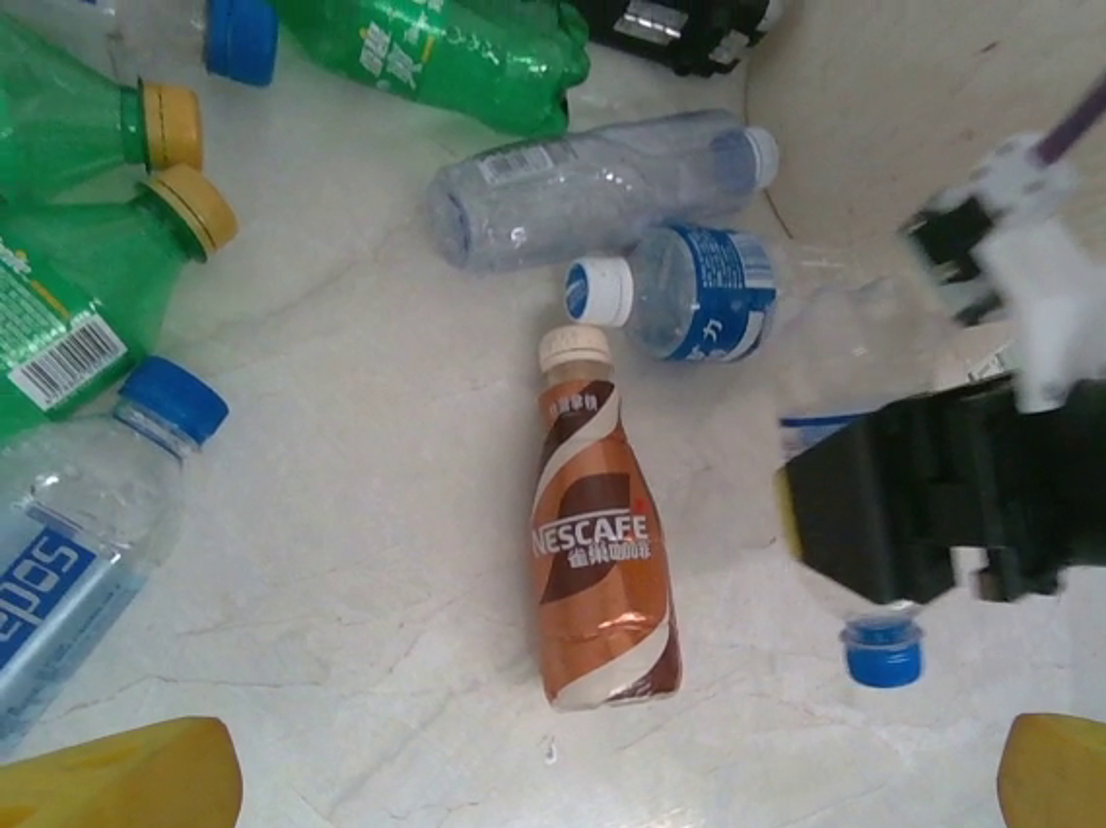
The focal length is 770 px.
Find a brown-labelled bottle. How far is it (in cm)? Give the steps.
Location: (607, 564)
Edge pixels: (563, 326), (614, 702)
Apparent size = √((614 − 563)² + (702 − 326)²) = 379 px
True size ≈ 16.2 cm
Distance = focal length × true size / apparent size = 770 × 16.2 / 379 = 32.9 cm
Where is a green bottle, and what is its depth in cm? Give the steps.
Location: (438, 47)
Edge pixels: (329, 69), (589, 69)
Apparent size = 589 − 329 = 260 px
True size ≈ 11.1 cm
Distance = focal length × true size / apparent size = 770 × 11.1 / 260 = 32.9 cm
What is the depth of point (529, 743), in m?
0.33
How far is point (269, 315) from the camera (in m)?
0.31
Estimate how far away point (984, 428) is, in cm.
20.7
